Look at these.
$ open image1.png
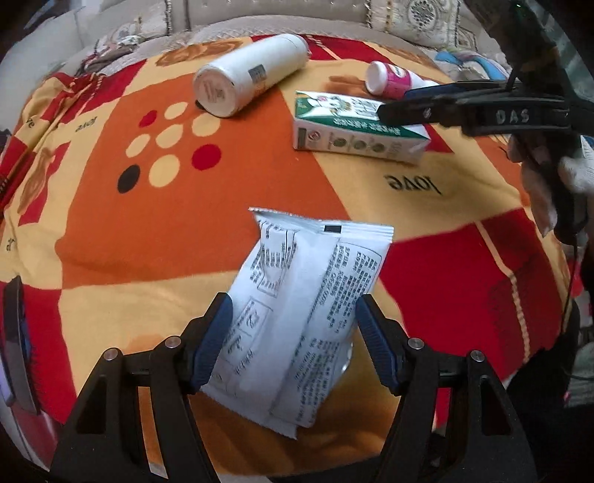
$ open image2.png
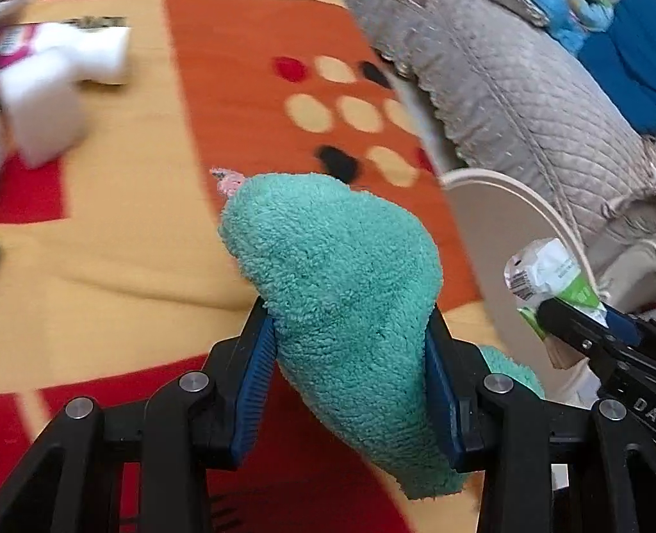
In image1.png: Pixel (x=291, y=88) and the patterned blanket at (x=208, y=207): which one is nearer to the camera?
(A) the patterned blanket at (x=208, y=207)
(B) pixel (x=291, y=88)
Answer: A
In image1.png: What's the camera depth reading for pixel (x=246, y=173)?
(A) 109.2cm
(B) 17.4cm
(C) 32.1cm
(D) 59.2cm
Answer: B
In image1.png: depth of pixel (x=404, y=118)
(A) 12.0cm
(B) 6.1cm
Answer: A
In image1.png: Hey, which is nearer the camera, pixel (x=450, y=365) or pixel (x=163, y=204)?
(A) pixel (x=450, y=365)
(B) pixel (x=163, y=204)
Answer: A
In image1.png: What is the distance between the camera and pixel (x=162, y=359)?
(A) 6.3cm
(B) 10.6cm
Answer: A
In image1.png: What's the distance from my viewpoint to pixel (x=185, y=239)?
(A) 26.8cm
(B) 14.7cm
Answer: B
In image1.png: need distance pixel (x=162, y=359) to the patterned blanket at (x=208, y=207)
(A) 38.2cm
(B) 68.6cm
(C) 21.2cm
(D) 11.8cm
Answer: D
